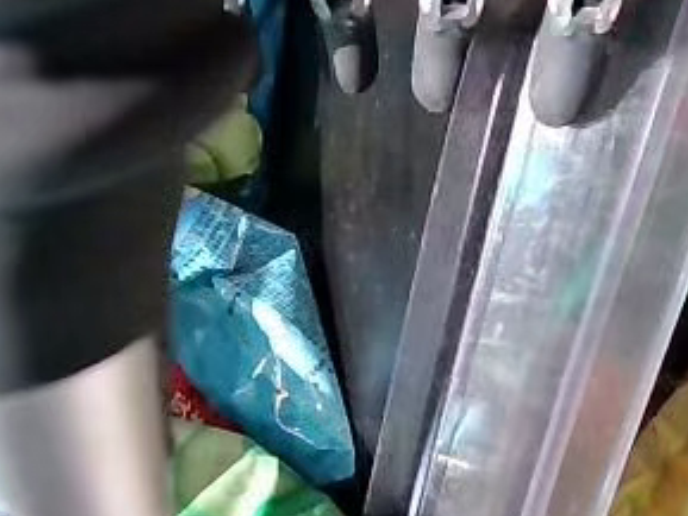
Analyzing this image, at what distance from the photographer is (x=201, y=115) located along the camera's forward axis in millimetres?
61

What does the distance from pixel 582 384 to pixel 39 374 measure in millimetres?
137

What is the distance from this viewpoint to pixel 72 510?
0.071m

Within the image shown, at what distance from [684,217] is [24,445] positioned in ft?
0.426

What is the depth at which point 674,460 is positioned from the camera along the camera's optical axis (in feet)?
1.378

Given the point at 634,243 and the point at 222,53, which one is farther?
the point at 634,243

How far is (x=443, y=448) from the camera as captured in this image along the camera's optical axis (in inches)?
7.58

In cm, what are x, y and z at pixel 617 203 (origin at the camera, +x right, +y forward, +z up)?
(5.7, 15.5, 1.1)

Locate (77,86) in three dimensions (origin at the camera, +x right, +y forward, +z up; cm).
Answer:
(-1.8, 5.2, 1.2)

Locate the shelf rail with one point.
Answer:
(632,296)

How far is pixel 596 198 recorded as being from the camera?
0.157m

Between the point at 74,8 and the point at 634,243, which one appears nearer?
the point at 74,8

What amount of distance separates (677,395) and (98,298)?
0.421 meters

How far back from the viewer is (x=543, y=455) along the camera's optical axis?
0.180m

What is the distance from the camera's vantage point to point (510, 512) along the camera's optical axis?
0.613 feet

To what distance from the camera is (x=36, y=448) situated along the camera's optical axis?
0.066 m
